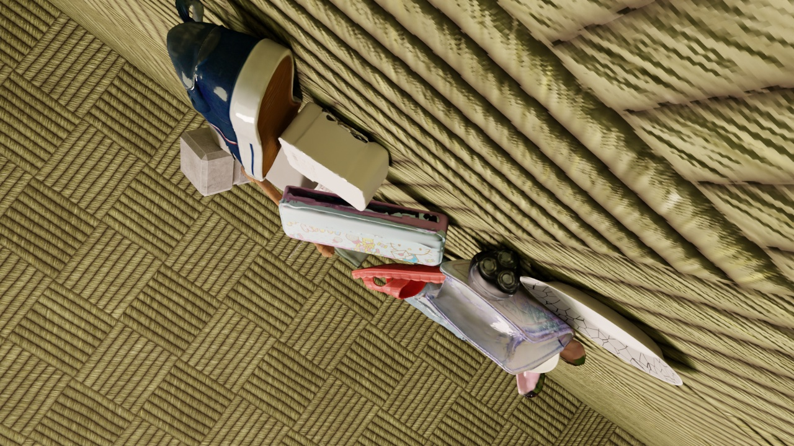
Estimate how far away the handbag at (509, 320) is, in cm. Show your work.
Opposite edges: (440, 266), (551, 357)
Real size ~ 18.0 cm
Apparent size = sqrt((551 - 440)**2 + (357 - 266)**2) = 144 px
Focal length ~ 570 px
Distance from the camera = focal length * real size / apparent size = 570 * 18.0 / 144 = 71.2 cm
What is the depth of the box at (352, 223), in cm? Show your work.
Opposite edges: (278, 208), (445, 240)
Real size ~ 21.4 cm
Apparent size = sqrt((445 - 278)**2 + (240 - 208)**2) = 170 px
Distance from the camera = focal length * real size / apparent size = 570 * 21.4 / 170 = 71.8 cm
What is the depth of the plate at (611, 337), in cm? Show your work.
Opposite edges: (520, 279), (683, 382)
Real size ~ 20.4 cm
Apparent size = sqrt((683 - 520)**2 + (382 - 279)**2) = 193 px
Distance from the camera = focal length * real size / apparent size = 570 * 20.4 / 193 = 60.2 cm
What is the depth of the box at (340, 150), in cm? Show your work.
Opposite edges: (288, 126), (381, 185)
Real size ~ 11.9 cm
Apparent size = sqrt((381 - 288)**2 + (185 - 126)**2) = 110 px
Distance from the camera = focal length * real size / apparent size = 570 * 11.9 / 110 = 61.7 cm
